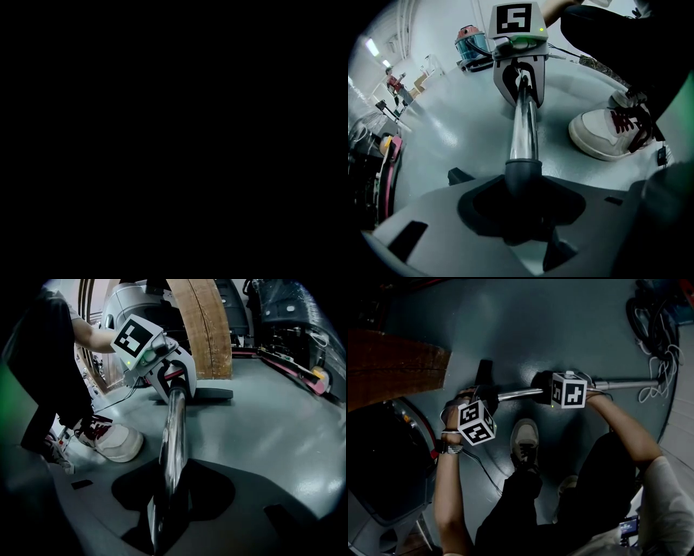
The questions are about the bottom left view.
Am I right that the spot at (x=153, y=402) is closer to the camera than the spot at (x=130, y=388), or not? yes
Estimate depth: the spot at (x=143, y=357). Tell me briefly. Approximately 13.3 centimetres.
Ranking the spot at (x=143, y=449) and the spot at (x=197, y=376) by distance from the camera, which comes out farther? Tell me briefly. I think the spot at (x=197, y=376).
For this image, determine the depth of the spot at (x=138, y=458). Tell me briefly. Looks like 16.3 centimetres.
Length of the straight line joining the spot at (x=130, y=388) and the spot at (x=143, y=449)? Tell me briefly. Estimated: 66.8 centimetres.
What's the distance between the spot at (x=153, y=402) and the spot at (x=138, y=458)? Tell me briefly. Roughly 22.4 centimetres.
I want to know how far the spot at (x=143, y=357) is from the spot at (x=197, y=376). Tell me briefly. 26.3 centimetres or so.
